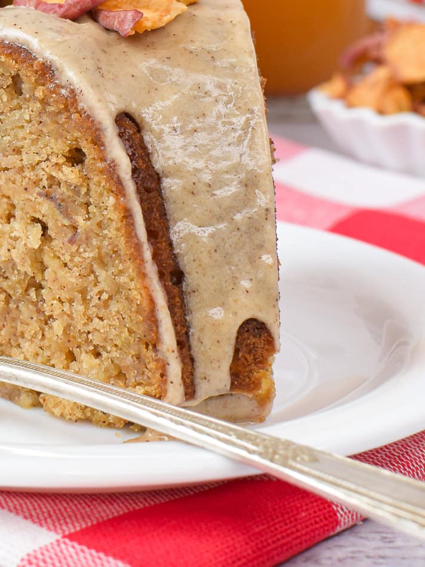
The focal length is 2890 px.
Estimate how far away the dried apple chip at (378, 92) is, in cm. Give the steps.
Edges: (344, 98), (411, 98)
Physical span ≈ 2.4 cm
Apparent span = 411 - 344 = 67 px
Depth = focal length * physical span / apparent span = 2890 * 2.4 / 67 = 103.5 cm
